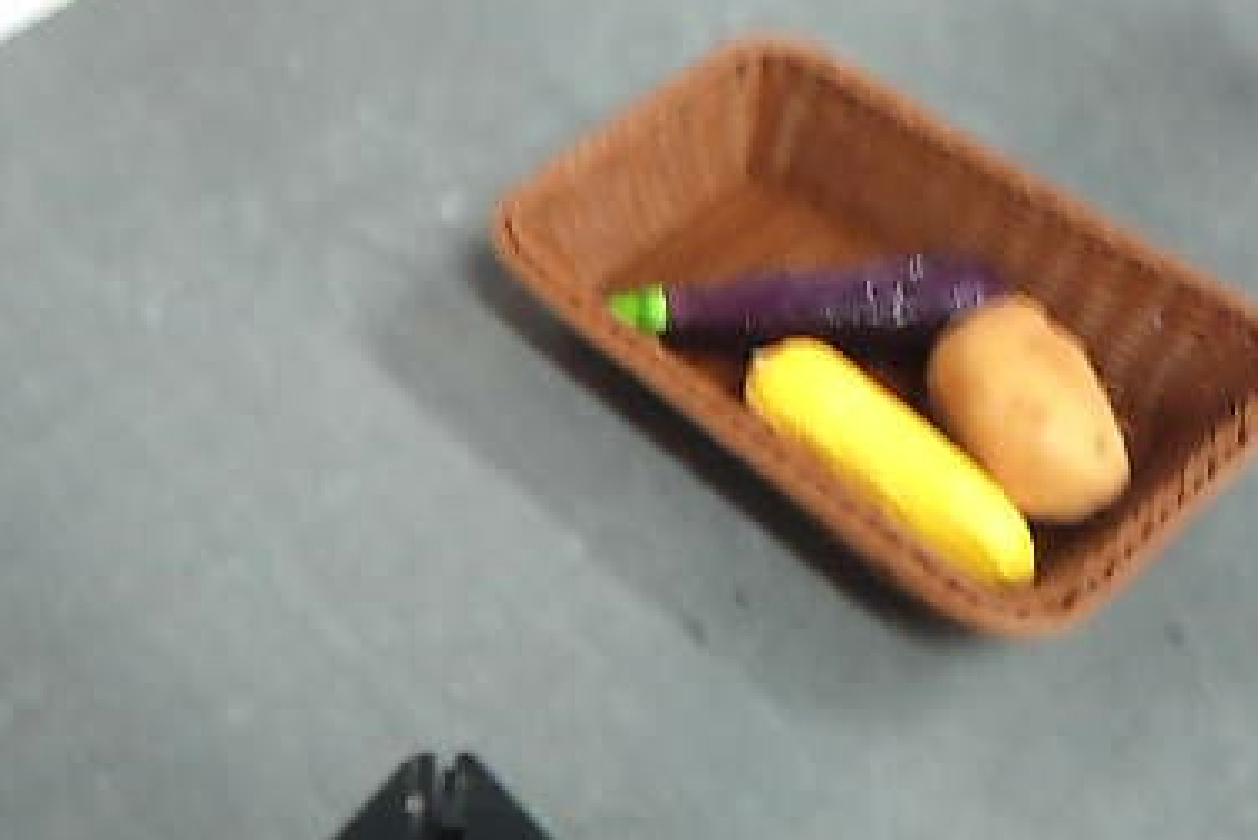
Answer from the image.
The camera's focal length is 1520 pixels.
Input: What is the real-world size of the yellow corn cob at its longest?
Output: 13.6 centimeters
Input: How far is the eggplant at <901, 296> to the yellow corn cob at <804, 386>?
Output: 7.7 centimeters
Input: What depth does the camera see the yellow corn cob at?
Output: 60.9 centimeters
